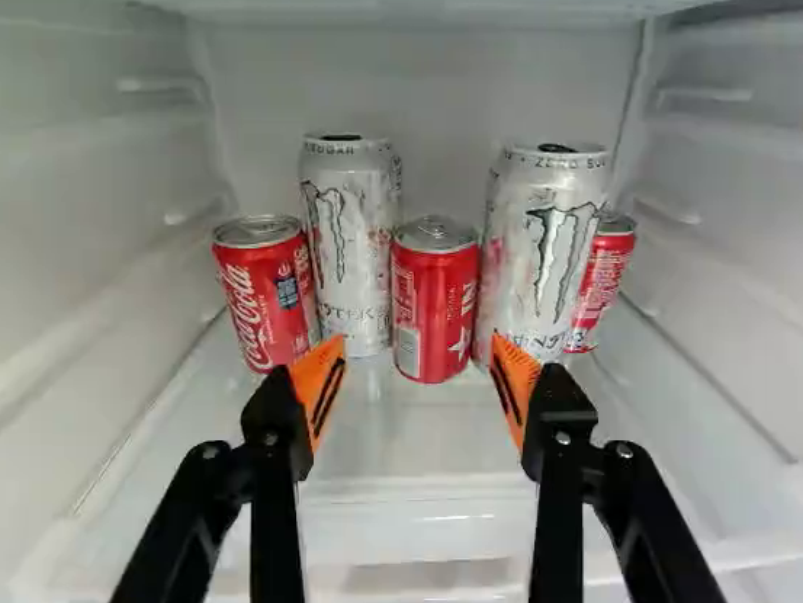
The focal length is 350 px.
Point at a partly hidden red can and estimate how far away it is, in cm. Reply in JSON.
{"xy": [604, 272], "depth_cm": 23.1}
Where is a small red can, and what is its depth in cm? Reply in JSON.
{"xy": [434, 305], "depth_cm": 21.0}
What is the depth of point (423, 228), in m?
0.223
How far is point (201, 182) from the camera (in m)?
0.278
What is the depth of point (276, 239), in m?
0.208
